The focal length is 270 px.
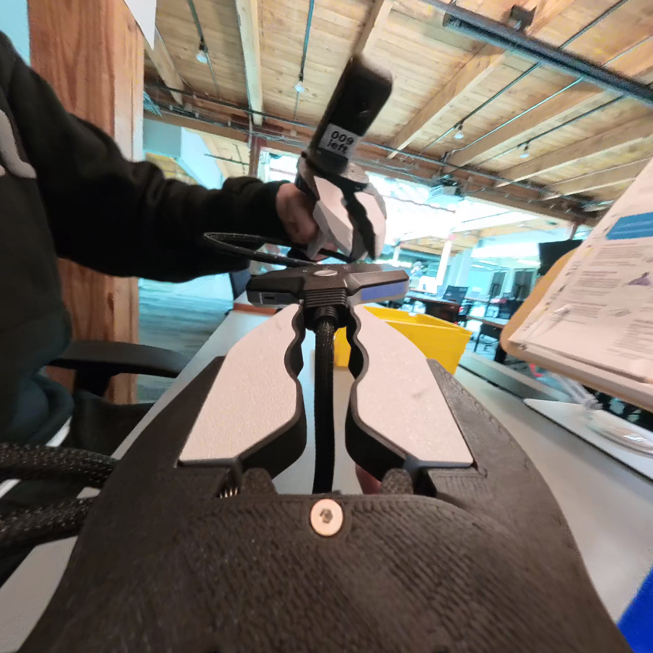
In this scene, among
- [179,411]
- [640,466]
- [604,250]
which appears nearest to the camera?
[179,411]

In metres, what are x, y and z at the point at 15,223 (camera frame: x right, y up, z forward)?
(-0.271, 0.089, 0.238)

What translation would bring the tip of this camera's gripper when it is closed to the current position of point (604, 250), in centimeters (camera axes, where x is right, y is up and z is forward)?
(45.2, 11.5, 30.0)

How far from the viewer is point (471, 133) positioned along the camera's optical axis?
4.505m

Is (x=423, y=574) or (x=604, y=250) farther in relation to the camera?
(x=604, y=250)

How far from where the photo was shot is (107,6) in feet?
2.114

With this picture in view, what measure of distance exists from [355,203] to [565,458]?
0.391m

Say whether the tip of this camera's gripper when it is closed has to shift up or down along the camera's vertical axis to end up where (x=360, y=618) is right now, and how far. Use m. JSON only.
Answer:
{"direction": "down", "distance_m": 0.050}

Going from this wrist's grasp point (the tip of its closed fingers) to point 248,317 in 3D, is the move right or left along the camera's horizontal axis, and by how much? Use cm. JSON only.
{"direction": "left", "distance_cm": 23.6}

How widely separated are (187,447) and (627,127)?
19.856ft

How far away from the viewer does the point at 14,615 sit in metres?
0.124

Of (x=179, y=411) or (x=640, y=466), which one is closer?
(x=179, y=411)

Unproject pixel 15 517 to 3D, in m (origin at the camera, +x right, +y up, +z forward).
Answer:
(-0.061, -0.038, 0.054)

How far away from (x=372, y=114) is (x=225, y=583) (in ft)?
1.077

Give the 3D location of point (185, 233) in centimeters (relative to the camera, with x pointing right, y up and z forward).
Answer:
(-18.9, 12.5, 36.8)

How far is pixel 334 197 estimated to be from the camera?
0.808 feet

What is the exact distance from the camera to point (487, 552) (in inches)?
1.80

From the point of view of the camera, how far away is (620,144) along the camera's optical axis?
12.139 feet

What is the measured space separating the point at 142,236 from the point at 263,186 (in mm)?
178

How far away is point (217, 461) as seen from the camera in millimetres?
63

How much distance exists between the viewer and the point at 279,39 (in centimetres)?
322.3

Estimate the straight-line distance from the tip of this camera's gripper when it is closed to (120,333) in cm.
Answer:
95.5

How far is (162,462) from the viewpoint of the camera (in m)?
0.062

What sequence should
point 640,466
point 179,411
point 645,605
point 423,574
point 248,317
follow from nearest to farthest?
point 423,574, point 179,411, point 645,605, point 640,466, point 248,317

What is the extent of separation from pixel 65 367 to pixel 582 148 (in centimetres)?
636.2

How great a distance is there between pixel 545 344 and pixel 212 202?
1.729 feet

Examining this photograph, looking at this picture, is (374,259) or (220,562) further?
(374,259)
